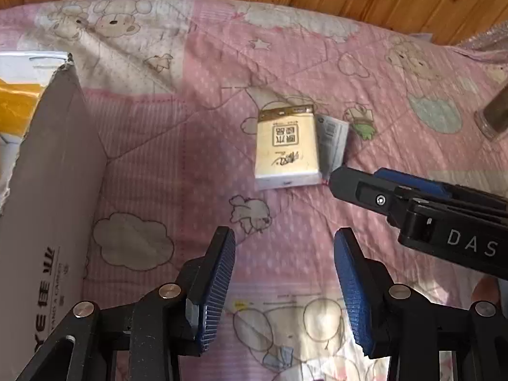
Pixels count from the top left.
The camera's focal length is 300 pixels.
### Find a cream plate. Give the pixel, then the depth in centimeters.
Cream plate not found.

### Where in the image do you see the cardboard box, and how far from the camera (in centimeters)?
(41, 224), 11.3 cm

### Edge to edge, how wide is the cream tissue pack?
Approx. 5.2 cm.

